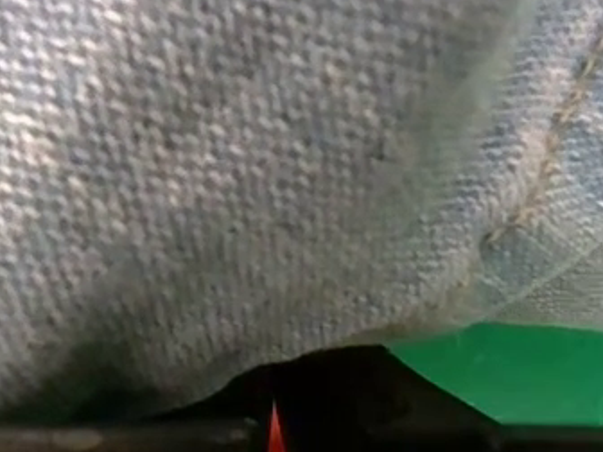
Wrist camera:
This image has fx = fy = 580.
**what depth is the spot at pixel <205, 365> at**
approx. 70 mm

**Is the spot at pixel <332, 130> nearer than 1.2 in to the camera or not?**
no

